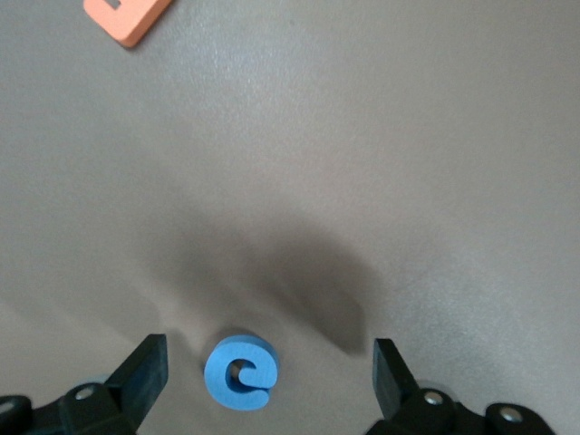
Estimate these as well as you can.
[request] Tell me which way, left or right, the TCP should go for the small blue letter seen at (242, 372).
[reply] Should be left.
